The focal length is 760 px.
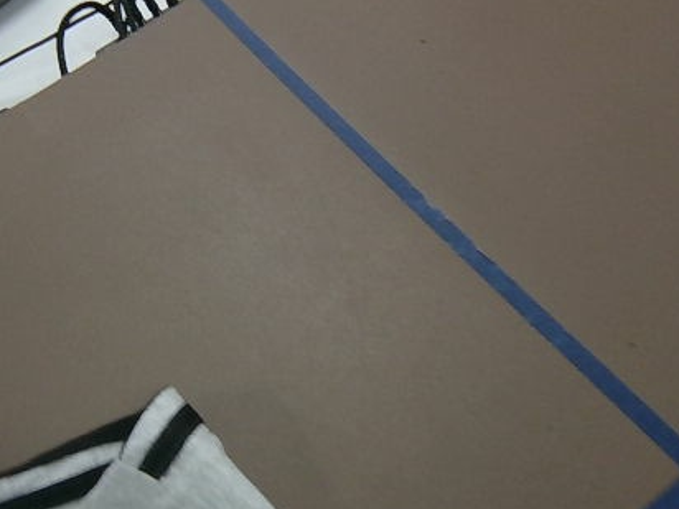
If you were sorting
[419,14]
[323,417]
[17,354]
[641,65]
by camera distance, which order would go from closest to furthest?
[323,417]
[17,354]
[641,65]
[419,14]

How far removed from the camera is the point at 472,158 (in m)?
0.41

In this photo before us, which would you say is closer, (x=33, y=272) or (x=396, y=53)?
(x=33, y=272)

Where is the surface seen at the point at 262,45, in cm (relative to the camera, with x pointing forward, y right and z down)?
(47.5, -4.7, -12.8)

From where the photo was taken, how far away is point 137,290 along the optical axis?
389 millimetres

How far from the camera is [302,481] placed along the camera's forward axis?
1.078ft

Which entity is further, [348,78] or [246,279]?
[348,78]

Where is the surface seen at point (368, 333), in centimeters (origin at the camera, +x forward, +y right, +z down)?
(36.3, 1.4, 3.8)

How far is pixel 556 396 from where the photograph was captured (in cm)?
33.7

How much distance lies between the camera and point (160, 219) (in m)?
0.41

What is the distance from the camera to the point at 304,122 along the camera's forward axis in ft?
1.44

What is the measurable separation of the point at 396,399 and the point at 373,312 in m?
0.05

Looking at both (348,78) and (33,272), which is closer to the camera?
(33,272)

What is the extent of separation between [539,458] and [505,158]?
161mm

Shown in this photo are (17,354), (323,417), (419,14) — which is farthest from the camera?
(419,14)

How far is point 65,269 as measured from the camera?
40.1cm

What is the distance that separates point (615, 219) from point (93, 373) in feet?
0.88

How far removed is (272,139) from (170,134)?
6.2cm

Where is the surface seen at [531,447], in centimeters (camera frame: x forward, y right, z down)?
(32.6, 8.2, 8.3)

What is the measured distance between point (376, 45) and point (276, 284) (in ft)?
0.56

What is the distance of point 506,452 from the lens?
1.069 feet

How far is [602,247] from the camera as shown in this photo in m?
0.37

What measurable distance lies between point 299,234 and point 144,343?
0.317 ft
